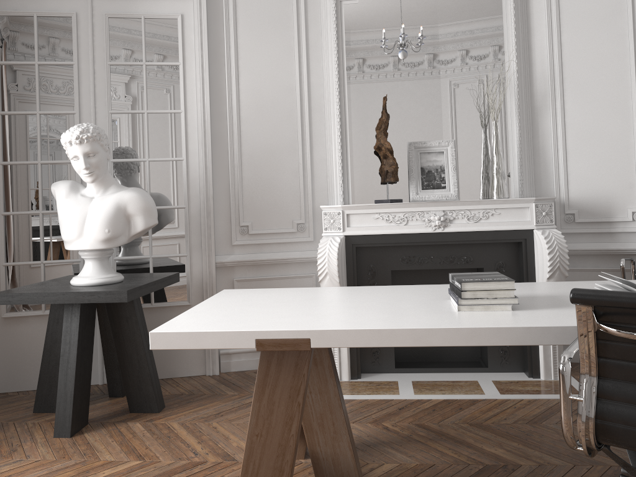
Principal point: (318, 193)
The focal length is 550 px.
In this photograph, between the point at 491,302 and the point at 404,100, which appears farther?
the point at 404,100

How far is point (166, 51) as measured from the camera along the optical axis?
3825 mm

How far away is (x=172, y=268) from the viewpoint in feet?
12.4

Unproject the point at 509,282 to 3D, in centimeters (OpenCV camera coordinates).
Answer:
(68, 31, 194)

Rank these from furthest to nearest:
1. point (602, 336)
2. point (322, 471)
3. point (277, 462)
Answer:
point (322, 471)
point (277, 462)
point (602, 336)

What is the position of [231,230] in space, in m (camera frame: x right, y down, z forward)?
(-0.62, 0.26, 3.92)

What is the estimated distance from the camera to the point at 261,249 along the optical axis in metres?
3.95

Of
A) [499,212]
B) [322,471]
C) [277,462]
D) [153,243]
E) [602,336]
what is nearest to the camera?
[602,336]

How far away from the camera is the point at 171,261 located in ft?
12.4

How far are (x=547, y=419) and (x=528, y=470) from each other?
0.60 meters

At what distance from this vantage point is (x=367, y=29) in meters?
3.99

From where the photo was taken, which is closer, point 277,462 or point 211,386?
point 277,462

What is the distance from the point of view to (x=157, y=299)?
12.4 ft

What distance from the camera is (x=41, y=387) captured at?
320 cm

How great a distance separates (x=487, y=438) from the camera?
263 cm

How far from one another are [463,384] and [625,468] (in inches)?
78.9

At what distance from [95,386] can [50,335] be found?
652 mm

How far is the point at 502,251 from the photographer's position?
11.8 ft

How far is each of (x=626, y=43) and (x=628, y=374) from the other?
306cm

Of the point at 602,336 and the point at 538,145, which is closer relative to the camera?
the point at 602,336

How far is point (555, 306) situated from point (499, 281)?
0.78 ft

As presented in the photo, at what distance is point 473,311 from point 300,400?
0.68m

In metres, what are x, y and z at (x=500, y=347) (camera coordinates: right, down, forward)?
(1.20, 1.01, 3.60)
